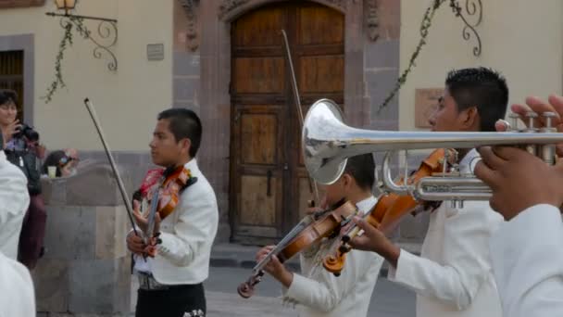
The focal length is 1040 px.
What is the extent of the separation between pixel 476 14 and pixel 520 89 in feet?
3.11

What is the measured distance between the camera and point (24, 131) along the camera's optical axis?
8.01 metres

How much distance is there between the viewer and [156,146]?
500 centimetres

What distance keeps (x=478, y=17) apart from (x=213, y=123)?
3.73 metres

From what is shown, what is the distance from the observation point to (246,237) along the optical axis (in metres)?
13.0

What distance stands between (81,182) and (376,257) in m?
4.07

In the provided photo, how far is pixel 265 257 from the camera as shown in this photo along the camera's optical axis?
12.5ft

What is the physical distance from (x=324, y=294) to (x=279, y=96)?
29.8ft

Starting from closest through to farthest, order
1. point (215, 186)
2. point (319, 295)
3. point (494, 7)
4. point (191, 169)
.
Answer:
point (319, 295)
point (191, 169)
point (494, 7)
point (215, 186)

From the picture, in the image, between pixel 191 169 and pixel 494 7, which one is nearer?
pixel 191 169

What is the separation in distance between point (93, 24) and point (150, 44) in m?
1.00

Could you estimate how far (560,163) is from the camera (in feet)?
6.02

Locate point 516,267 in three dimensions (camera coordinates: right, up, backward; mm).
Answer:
(397, -184, -1758)

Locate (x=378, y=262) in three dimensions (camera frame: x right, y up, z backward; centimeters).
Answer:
(37, -39, -394)

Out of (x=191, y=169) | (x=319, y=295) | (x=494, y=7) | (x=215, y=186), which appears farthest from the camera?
(x=215, y=186)

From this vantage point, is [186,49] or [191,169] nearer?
[191,169]

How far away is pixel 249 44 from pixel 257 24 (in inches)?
11.0

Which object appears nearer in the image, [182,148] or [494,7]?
[182,148]

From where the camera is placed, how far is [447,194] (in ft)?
7.83

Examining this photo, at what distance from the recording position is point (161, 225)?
486 cm

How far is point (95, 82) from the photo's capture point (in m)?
13.9

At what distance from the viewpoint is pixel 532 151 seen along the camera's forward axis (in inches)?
72.8

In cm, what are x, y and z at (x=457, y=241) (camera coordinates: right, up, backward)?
(55, -26, -324)
